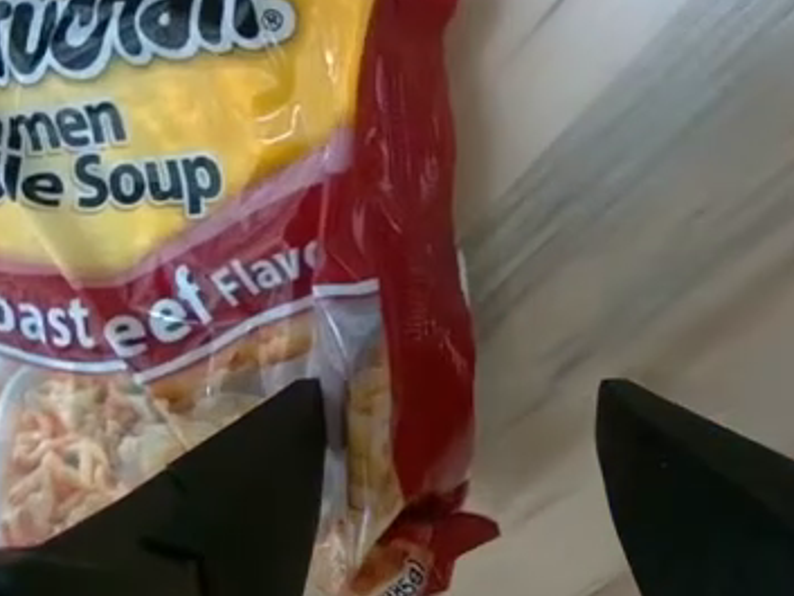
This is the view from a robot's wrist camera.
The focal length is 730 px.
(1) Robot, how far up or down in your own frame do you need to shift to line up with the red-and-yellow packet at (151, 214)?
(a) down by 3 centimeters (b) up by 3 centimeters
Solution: b
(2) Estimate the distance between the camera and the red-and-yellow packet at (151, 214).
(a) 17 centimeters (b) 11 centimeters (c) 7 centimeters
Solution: b
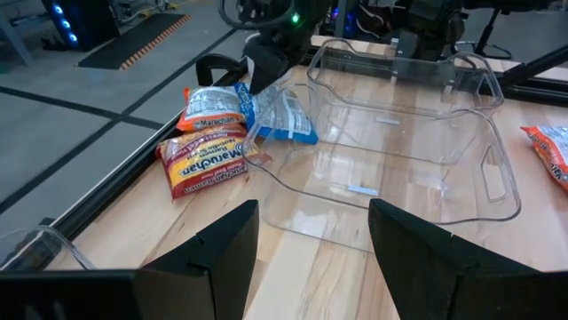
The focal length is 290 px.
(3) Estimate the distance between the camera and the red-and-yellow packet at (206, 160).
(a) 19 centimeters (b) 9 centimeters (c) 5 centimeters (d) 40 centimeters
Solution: d
